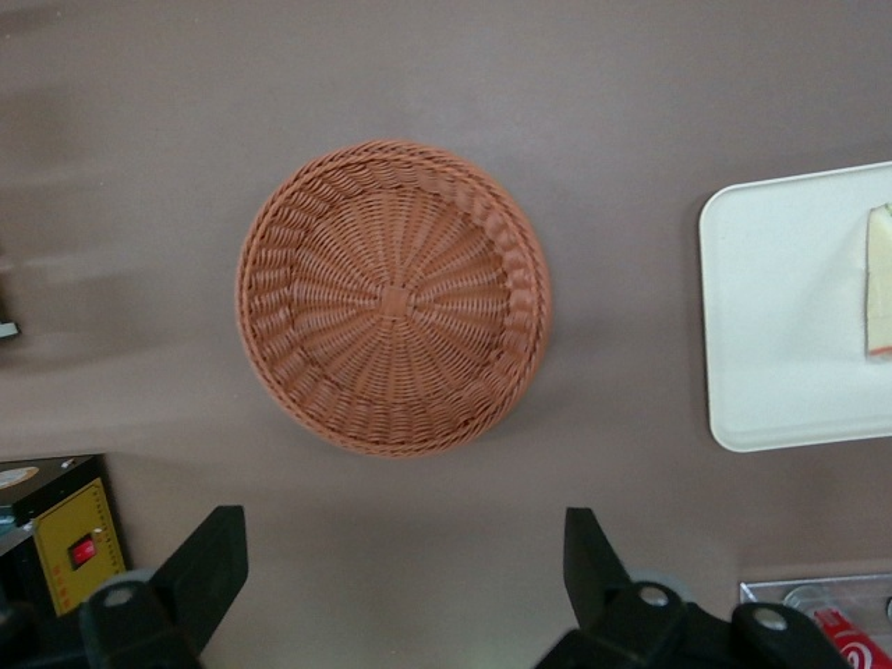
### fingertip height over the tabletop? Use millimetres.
395 mm.

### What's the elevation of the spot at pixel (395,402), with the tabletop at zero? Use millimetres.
16 mm.

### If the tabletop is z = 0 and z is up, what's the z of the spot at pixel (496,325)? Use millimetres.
17 mm.

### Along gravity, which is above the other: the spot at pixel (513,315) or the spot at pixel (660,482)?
The spot at pixel (513,315).

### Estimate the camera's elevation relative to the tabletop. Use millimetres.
543 mm.

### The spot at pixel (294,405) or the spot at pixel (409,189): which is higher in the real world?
The spot at pixel (294,405).

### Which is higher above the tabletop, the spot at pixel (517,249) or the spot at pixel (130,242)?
The spot at pixel (517,249).

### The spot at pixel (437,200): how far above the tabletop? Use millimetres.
16 mm.

